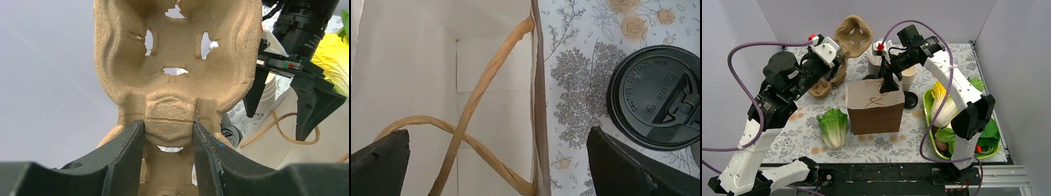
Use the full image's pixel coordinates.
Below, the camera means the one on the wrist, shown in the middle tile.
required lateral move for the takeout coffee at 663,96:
right
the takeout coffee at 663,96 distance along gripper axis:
9.3 cm
